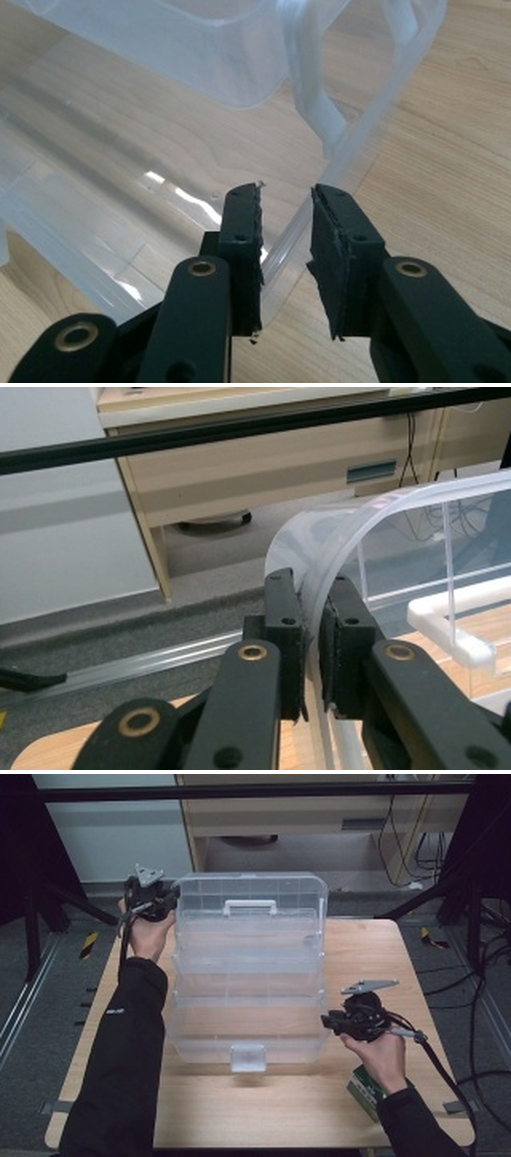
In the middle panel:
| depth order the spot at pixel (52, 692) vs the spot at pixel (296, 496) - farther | the spot at pixel (296, 496) |
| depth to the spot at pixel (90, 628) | 1.33 meters |
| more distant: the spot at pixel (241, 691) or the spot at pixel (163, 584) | the spot at pixel (163, 584) |
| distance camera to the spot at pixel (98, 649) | 1.24 meters |
